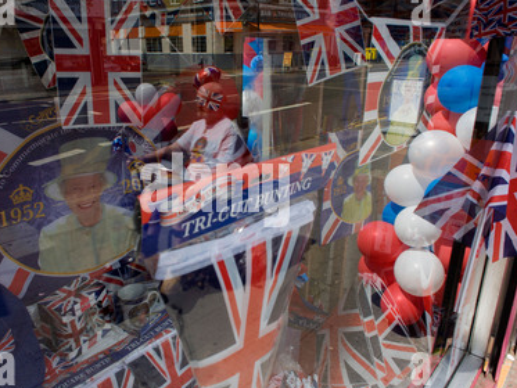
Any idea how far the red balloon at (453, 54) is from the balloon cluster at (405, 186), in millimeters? 589
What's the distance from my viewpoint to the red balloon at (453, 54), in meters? 2.207
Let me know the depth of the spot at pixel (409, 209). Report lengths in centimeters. 228.3
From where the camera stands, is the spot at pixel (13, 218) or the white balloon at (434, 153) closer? spot at pixel (13, 218)
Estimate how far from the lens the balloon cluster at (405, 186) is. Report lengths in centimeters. 228.6
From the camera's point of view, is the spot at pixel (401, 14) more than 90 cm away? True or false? true
